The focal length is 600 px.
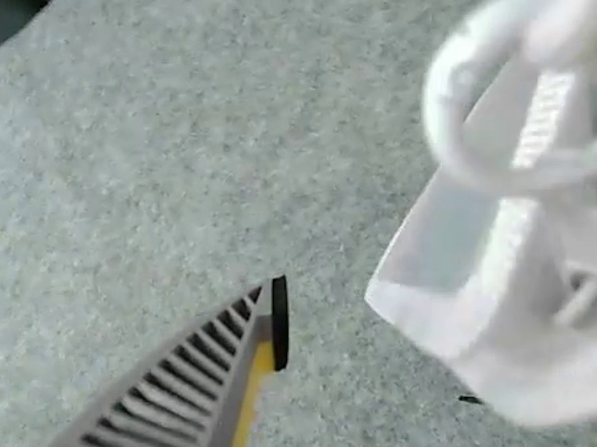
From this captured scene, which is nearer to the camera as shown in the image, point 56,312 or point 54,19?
point 56,312

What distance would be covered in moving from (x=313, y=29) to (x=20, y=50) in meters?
0.225

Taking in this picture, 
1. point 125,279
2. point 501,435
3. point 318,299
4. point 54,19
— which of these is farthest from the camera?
point 54,19

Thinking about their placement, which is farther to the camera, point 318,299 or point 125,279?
point 125,279

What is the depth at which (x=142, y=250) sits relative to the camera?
13.45 inches

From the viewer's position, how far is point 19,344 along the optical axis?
0.359m

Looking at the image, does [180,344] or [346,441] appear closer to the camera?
[180,344]

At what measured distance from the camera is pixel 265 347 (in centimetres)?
11.2

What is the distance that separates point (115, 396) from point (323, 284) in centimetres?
20.4

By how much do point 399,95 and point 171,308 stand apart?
16.4 cm

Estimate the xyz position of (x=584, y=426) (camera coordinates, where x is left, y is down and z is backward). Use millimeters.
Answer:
(-111, 79, -236)

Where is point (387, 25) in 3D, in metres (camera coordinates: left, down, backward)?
(-0.047, -0.106, -0.318)

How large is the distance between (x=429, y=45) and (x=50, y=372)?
10.73 inches

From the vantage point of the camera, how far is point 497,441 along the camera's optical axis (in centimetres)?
24.6

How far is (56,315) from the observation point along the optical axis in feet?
1.161

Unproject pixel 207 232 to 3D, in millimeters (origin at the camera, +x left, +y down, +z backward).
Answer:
(50, 5, -327)

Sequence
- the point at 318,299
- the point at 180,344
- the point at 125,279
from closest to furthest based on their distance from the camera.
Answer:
the point at 180,344 → the point at 318,299 → the point at 125,279

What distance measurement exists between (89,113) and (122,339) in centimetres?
15.0

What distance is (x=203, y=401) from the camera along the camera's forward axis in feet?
0.304

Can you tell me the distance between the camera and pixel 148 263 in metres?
0.337

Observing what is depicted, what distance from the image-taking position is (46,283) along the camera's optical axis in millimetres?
363

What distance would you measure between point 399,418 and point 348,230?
3.50 inches

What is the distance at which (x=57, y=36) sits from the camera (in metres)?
0.417
